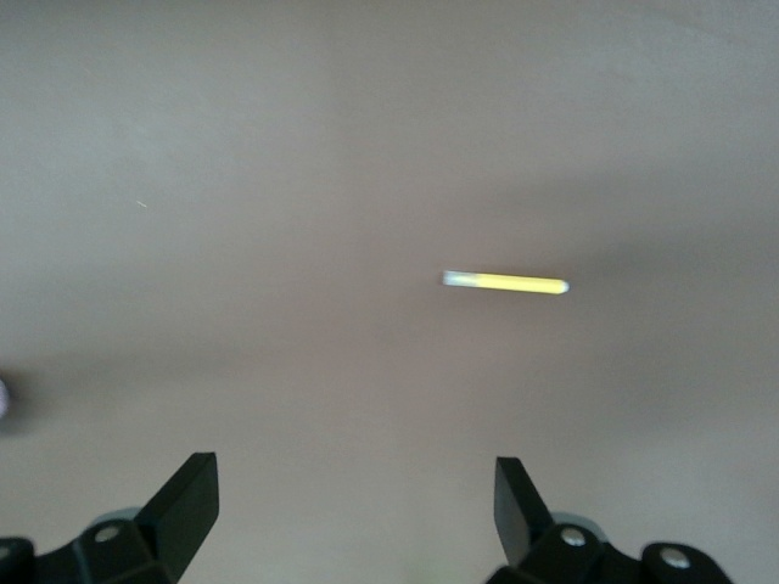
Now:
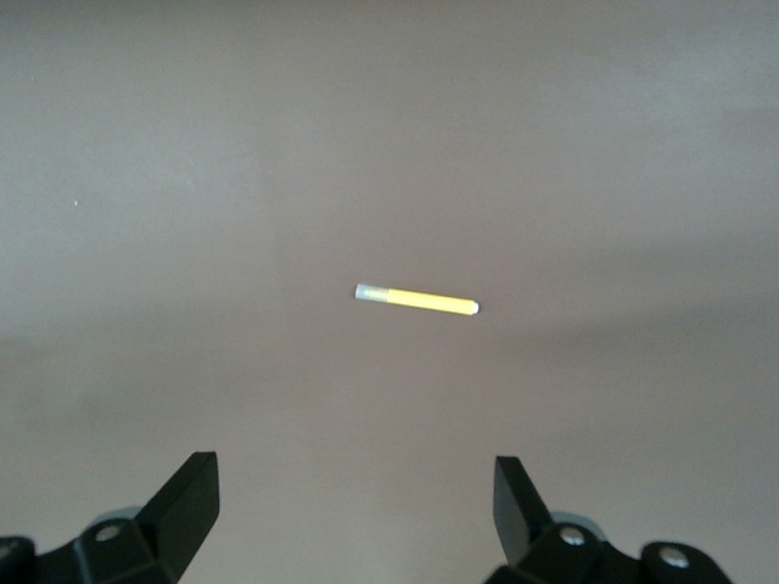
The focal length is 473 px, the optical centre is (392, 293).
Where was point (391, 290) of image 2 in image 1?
[480, 274]
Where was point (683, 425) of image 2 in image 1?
[758, 385]
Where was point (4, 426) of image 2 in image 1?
[80, 436]
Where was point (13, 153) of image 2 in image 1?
[70, 154]
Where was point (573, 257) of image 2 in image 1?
[661, 231]
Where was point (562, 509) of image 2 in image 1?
[641, 470]
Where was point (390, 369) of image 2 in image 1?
[478, 352]
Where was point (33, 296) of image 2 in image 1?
[101, 304]
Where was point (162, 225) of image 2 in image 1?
[238, 222]
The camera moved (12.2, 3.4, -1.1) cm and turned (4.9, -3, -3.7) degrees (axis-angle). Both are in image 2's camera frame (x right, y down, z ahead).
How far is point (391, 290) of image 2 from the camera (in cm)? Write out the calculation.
In image 1: (480, 274)
Lens distortion: small
With the camera's turn undone = (480, 274) rotated by (-4.9, 3, 3.7) degrees = (506, 321)
Disparity in x = 506 - 391 = 115 px
Pixels from centre = 506 - 392 = 114 px
Depth = (focal length × move right - pixels from centre × move ahead) / disparity = (473 × 12.2 - 114 × (-1.1)) / 115 = (5770.6 - (-125.4)) / 115 = 5896 / 115 = 51.3 cm
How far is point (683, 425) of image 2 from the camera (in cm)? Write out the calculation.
In image 1: (758, 385)
Lens distortion: small
With the camera's turn undone = (758, 385) rotated by (-4.9, 3, 3.7) degrees = (800, 459)
Disparity in x = 800 - 683 = 117 px
Pixels from centre = 800 - 392 = 408 px
Depth = (focal length × move right - pixels from centre × move ahead) / disparity = (473 × 12.2 - 408 × (-1.1)) / 117 = (5770.6 - (-448.8)) / 117 = 6219.4 / 117 = 53.2 cm
